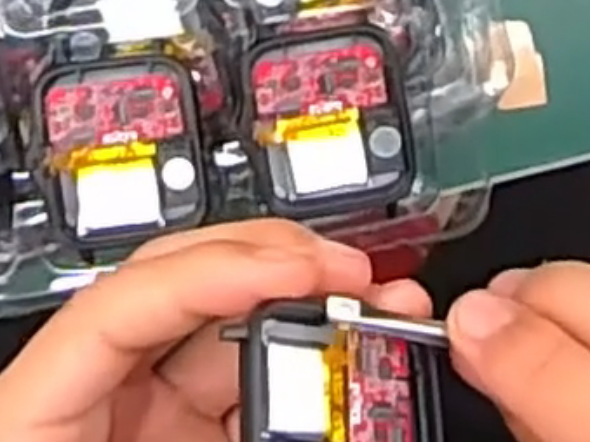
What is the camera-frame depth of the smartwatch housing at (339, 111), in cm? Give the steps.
Opposite edges: (324, 32), (324, 215)
Physical size across the line of sight: about 4.3 cm
Size in the image = 215 - 32 = 183 px
Focal length: about 1120 px
Depth = focal length * physical size / size in the image = 1120 * 4.3 / 183 = 26.3 cm
